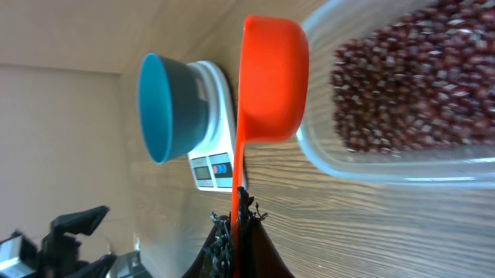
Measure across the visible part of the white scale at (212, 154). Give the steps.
Real size ~ 21.5 cm
Edge pixels: (211, 62), (211, 191)
Apparent size = 191 - 62 = 129 px
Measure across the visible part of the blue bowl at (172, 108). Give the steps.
Real size ~ 13.7 cm
Edge pixels: (166, 58), (179, 156)
Apparent size = sqrt((179 - 166)**2 + (156 - 58)**2) = 99 px
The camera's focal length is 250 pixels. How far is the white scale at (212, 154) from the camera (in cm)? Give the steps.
Distance from the camera = focal length * real size / apparent size = 250 * 21.5 / 129 = 41.7 cm
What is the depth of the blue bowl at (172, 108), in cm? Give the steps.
Distance from the camera = focal length * real size / apparent size = 250 * 13.7 / 99 = 34.6 cm
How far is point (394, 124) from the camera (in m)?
0.170
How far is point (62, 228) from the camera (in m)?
0.412
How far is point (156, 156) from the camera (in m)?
0.411
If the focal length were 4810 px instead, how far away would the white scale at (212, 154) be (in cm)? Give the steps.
Distance from the camera = focal length * real size / apparent size = 4810 * 21.5 / 129 = 801.7 cm
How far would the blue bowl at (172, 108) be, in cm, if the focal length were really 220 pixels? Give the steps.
Distance from the camera = focal length * real size / apparent size = 220 * 13.7 / 99 = 30.4 cm
